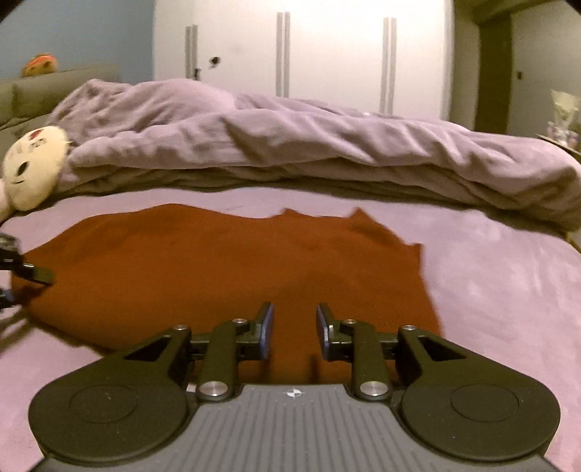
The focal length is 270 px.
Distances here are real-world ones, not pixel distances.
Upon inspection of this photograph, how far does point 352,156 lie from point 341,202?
8.7 centimetres

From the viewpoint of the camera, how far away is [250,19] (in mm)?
1523

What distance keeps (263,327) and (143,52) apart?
2.625m

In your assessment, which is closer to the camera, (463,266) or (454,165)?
(463,266)

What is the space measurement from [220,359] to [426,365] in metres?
0.057

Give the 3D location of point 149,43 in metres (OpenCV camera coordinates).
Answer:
(-1.268, -1.809, 1.644)

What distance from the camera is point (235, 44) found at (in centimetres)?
165.1

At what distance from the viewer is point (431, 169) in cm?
43.6

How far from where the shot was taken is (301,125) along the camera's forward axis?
47.7 cm

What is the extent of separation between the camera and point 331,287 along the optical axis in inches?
9.22

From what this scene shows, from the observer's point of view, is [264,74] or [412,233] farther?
[264,74]

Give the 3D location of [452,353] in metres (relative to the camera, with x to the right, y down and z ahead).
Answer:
(0.049, 0.032, 0.070)

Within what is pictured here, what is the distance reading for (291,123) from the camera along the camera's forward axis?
1.581ft

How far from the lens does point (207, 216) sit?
0.348m

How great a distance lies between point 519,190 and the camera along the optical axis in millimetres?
368

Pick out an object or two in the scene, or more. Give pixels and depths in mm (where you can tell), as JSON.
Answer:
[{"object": "rust-orange garment", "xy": [218, 276]}, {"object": "rumpled lilac duvet", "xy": [327, 153], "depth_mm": 470}, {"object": "lilac bed sheet", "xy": [508, 291], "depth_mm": 243}, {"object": "pale plush toy", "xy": [33, 171]}]

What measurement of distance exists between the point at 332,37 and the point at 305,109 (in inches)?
45.20

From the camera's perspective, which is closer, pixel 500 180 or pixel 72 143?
pixel 500 180
